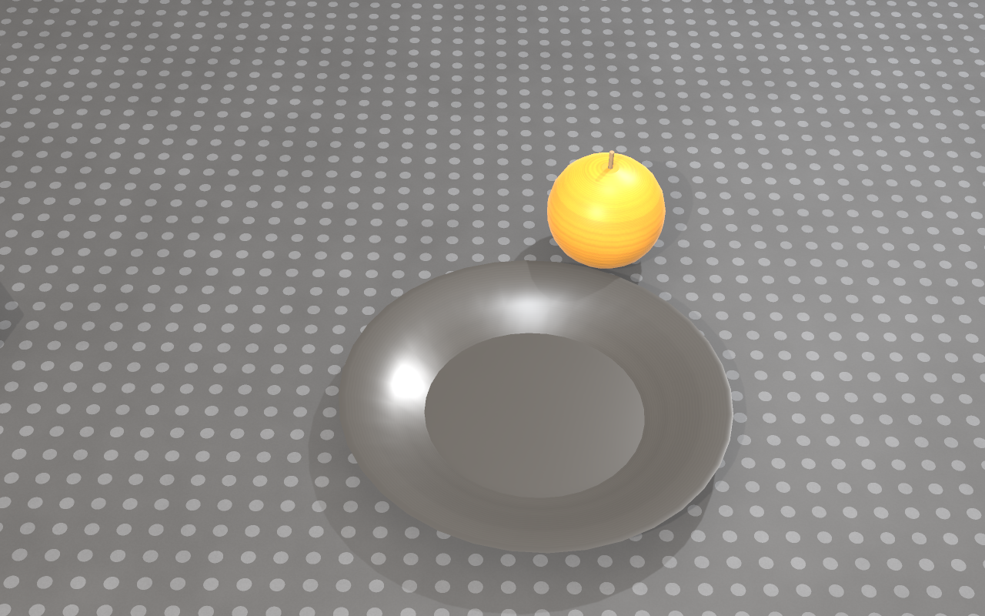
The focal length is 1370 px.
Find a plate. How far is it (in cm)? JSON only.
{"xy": [535, 406], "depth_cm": 66.0}
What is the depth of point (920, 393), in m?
0.677
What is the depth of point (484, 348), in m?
0.687
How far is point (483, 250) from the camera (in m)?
0.747
